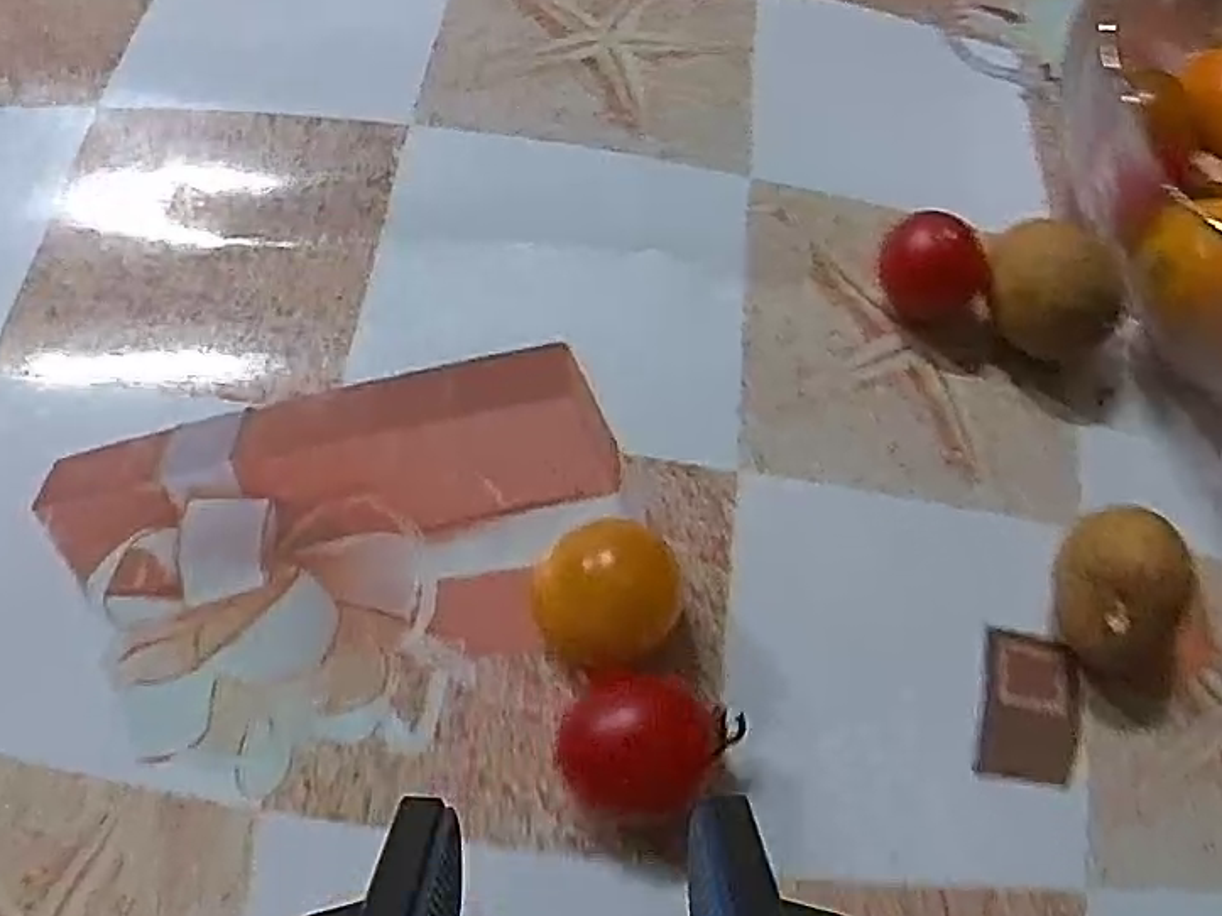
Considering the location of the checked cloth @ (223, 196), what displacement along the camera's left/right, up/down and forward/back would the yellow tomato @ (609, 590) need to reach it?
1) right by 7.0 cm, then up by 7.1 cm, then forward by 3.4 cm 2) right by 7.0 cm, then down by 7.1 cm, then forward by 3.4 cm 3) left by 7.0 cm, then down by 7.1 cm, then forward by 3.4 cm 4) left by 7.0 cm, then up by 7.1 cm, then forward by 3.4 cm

4

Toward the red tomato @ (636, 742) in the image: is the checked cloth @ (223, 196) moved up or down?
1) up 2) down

2

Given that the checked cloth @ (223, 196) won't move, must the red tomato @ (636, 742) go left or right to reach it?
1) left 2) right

1

